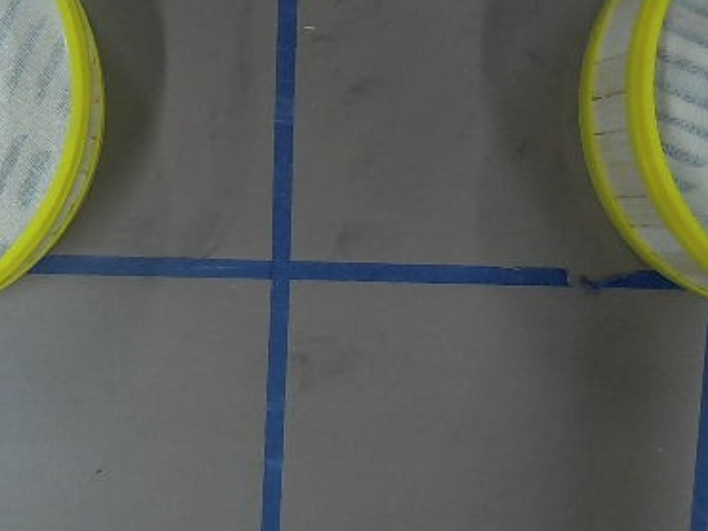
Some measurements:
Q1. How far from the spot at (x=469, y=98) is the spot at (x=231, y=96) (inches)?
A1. 4.8 inches

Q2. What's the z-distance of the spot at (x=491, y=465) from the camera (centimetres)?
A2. 48.1 centimetres

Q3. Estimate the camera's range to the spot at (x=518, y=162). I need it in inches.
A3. 18.5 inches

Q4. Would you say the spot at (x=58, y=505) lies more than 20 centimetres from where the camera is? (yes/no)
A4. yes

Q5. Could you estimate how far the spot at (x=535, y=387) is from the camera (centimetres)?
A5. 48.1 centimetres

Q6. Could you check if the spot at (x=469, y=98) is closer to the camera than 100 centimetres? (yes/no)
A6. yes

